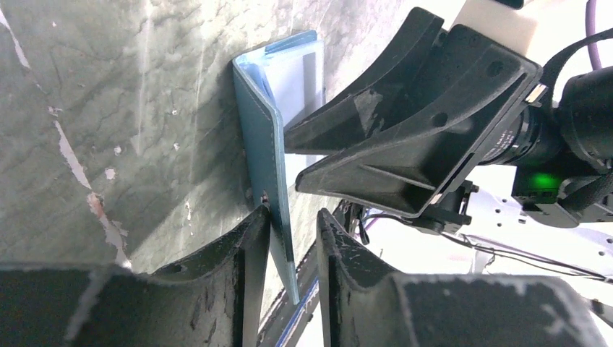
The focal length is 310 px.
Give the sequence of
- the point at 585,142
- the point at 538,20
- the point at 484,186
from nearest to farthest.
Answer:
1. the point at 538,20
2. the point at 585,142
3. the point at 484,186

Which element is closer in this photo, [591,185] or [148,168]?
[148,168]

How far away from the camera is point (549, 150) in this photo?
22.3cm

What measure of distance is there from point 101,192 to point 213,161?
5.9 centimetres

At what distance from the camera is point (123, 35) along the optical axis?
0.105 meters

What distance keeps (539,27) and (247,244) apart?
0.587ft

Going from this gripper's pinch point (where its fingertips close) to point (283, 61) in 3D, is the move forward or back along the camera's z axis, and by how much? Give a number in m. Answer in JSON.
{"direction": "forward", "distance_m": 0.037}

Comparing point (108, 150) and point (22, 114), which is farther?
point (108, 150)

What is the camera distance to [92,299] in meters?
0.032

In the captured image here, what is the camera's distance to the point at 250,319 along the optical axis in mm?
101

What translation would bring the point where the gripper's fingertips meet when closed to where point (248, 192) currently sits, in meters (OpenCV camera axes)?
(-0.031, -0.006, 0.052)

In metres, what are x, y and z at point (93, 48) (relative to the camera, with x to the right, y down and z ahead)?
(-0.067, -0.040, 0.098)

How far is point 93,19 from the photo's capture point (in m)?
0.096

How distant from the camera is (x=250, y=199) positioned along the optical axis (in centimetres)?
20.6

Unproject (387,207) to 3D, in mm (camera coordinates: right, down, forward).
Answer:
(50, 19, 189)

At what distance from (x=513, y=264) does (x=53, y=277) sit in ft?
3.328

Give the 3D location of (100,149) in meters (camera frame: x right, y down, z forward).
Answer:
(-0.072, -0.009, 0.108)

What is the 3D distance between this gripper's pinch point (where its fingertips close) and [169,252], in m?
0.063

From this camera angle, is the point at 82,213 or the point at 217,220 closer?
the point at 82,213

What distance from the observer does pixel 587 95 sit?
0.184m

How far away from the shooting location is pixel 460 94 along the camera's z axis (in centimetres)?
15.3

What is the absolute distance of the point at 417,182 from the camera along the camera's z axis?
18.0cm

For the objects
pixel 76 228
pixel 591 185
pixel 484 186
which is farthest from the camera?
pixel 484 186

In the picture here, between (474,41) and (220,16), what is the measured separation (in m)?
0.133

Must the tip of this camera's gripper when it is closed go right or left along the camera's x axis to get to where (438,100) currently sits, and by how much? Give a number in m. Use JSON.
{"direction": "right", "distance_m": 0.074}

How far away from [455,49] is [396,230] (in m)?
0.973

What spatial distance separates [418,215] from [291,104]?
106 mm
